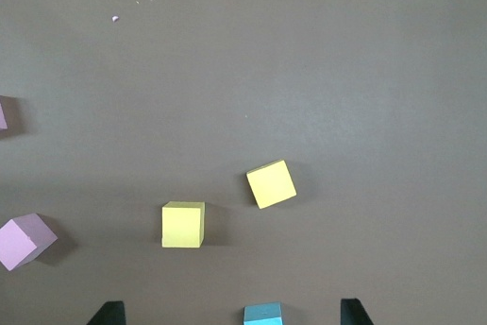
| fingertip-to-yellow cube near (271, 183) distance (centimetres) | 40.3 |
